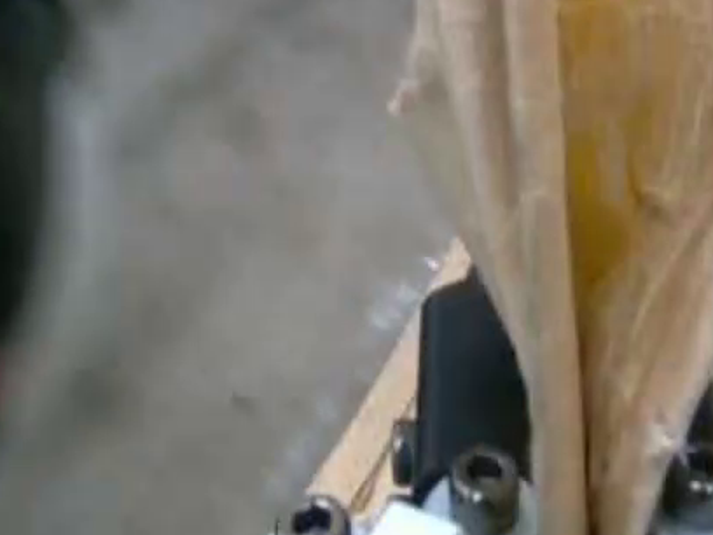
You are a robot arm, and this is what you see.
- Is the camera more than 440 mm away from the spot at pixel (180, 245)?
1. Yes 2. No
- 1.
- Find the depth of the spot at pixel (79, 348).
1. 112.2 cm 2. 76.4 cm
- 2.
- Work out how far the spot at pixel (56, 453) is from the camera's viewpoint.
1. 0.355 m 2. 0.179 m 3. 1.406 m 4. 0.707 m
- 4.
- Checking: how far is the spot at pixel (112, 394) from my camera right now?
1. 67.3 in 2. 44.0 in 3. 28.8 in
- 3.
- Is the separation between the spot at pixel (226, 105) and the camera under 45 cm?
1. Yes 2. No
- 2.
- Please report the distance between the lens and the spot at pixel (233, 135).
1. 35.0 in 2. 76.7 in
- 1.
